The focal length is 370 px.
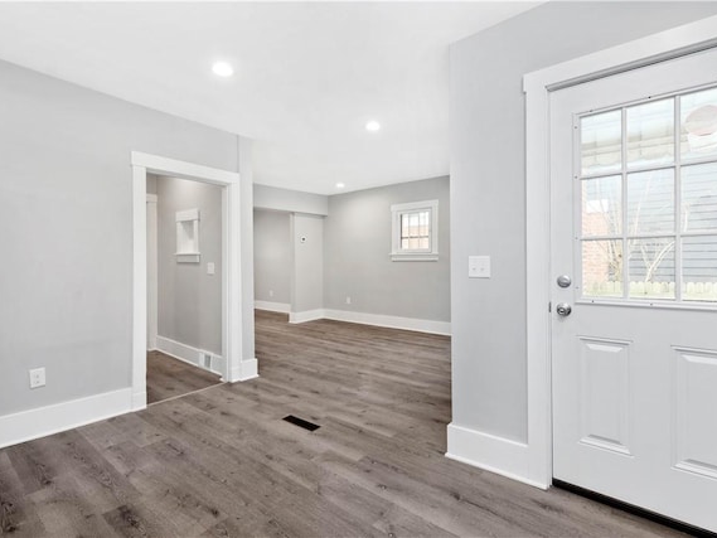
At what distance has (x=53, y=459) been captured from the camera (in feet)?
7.39

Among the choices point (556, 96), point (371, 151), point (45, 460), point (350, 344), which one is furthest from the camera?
point (350, 344)

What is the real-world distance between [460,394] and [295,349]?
318 centimetres

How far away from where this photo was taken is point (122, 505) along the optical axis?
181cm

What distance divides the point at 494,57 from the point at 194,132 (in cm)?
262

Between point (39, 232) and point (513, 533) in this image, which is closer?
point (513, 533)

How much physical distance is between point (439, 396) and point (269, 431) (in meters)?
1.46

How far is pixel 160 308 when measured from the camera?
493 cm

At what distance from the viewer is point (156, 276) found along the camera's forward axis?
497 centimetres

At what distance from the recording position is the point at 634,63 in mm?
1596

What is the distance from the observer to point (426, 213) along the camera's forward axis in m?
6.06

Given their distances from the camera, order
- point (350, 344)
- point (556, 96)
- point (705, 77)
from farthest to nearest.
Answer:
point (350, 344)
point (556, 96)
point (705, 77)

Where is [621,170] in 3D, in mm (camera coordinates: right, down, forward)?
(1211, -451, 1667)

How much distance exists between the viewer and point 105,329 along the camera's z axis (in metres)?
2.86

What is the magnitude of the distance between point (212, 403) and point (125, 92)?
2513mm

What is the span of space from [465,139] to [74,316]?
2928 mm

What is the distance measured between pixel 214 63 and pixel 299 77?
544 mm

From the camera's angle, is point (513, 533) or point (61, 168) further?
point (61, 168)

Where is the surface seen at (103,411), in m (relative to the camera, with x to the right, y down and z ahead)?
(-1.91, 1.07, 2.83)

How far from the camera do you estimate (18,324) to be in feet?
8.11

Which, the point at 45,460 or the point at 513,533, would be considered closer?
the point at 513,533

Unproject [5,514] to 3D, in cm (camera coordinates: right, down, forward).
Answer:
(-164, 115, 177)

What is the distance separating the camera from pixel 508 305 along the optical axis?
1.97m
